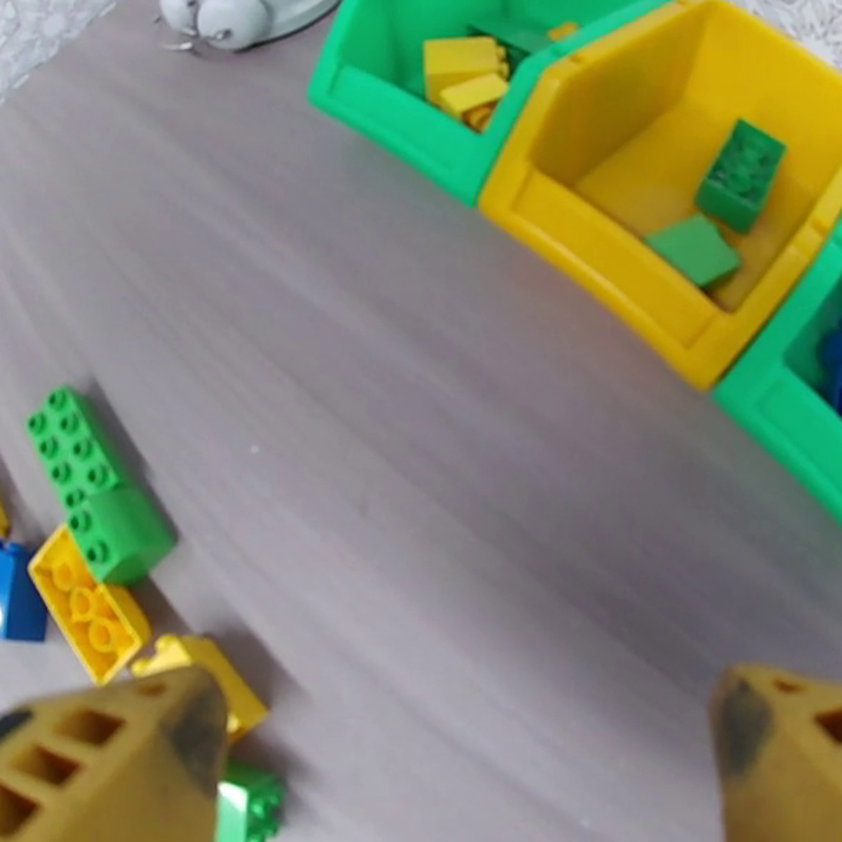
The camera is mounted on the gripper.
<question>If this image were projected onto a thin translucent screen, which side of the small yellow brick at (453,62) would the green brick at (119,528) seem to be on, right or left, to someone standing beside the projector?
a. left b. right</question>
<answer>a</answer>
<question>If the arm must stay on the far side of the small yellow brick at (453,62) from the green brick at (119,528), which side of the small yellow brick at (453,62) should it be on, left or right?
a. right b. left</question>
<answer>a</answer>
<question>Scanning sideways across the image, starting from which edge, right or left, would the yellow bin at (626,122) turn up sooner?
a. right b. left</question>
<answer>a</answer>
